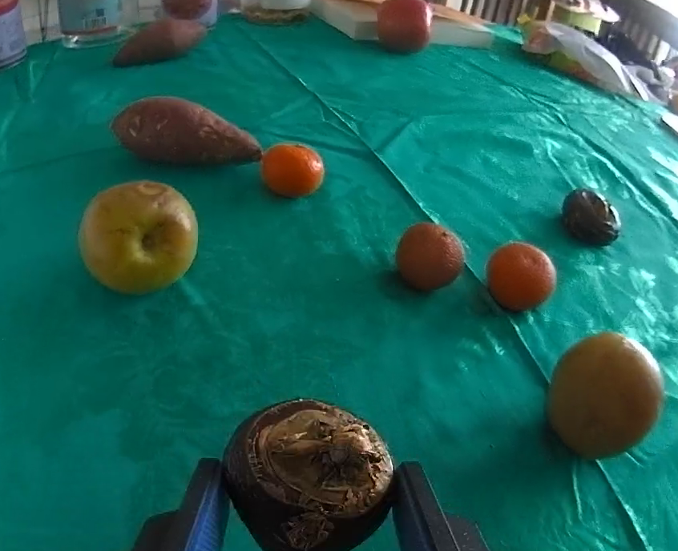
Which has more distance from the camera: the yellow-brown pear-like fruit at x=603, y=394 or the shiny green tablecloth at x=474, y=154?
(1) the yellow-brown pear-like fruit (2) the shiny green tablecloth
=> (2) the shiny green tablecloth
Which has more distance from the camera: the duller reddish-orange round fruit at x=430, y=255 or pixel x=187, y=148?
(1) the duller reddish-orange round fruit at x=430, y=255 (2) pixel x=187, y=148
=> (2) pixel x=187, y=148
Which has more distance from the camera: pixel x=674, y=342 or pixel x=335, y=368?
(1) pixel x=674, y=342 (2) pixel x=335, y=368
=> (1) pixel x=674, y=342
Which has more distance from the camera: pixel x=455, y=107 or the yellow-green apple at x=137, y=236?
(1) pixel x=455, y=107 (2) the yellow-green apple at x=137, y=236
=> (1) pixel x=455, y=107
